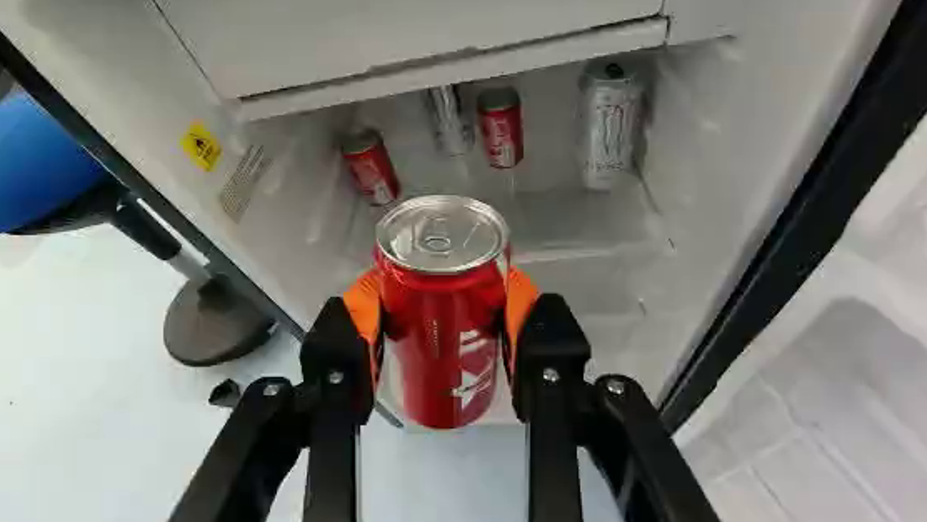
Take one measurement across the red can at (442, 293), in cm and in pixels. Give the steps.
Actual size ≈ 12.2 cm
Opposite edges: (442, 195), (442, 427)
Apparent size = 427 - 195 = 232 px
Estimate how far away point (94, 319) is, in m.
1.126
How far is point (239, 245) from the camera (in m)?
0.340
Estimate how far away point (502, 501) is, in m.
0.646
